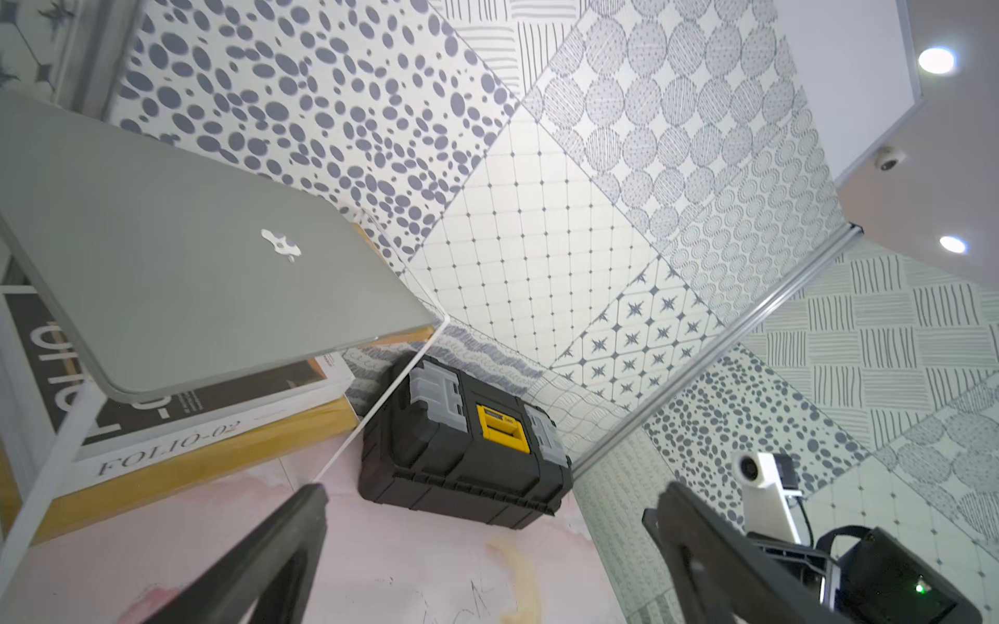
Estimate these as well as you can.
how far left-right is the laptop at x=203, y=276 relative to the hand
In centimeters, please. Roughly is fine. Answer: Roughly 18 cm left for the laptop at x=203, y=276.
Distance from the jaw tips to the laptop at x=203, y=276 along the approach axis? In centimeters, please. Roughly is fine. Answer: Estimated 13 cm.
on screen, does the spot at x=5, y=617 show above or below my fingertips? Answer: In the photo, the spot at x=5, y=617 is below the fingertips.
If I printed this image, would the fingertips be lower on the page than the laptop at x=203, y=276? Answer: Yes.
